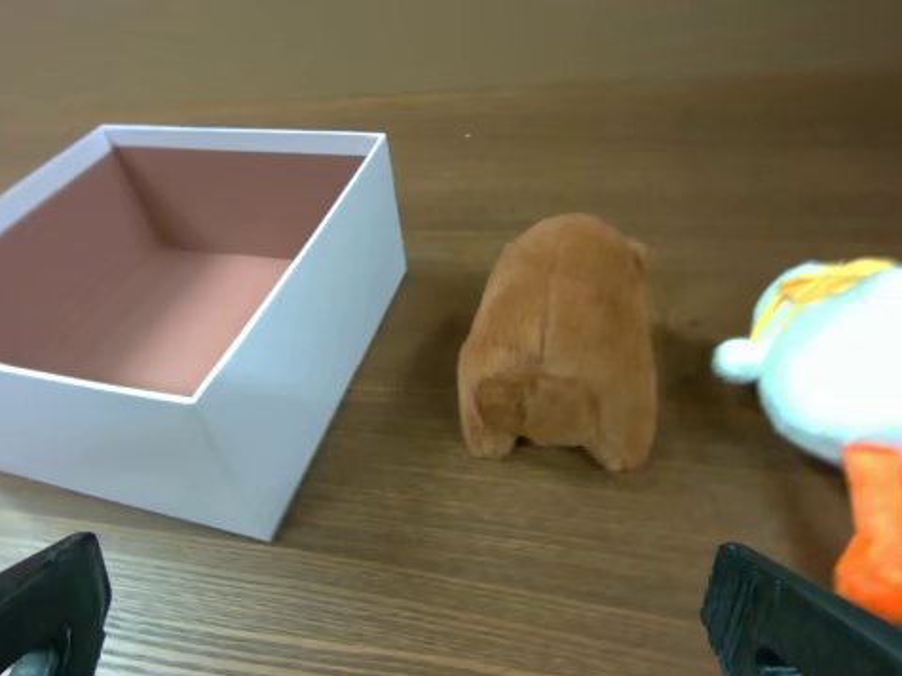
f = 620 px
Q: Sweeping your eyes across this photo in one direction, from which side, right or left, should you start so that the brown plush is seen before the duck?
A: Left.
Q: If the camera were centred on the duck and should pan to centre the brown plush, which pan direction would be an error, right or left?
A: Right.
